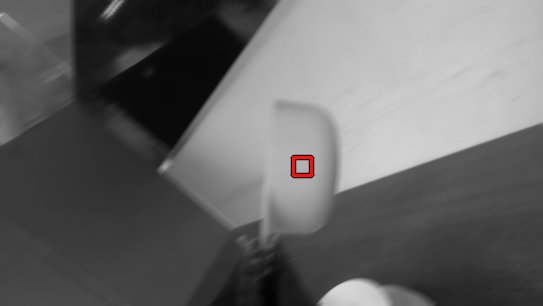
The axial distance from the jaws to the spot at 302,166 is 0.7 inches.
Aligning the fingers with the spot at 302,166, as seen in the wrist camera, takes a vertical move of 1.0 inches up.
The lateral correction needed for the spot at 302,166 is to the right.
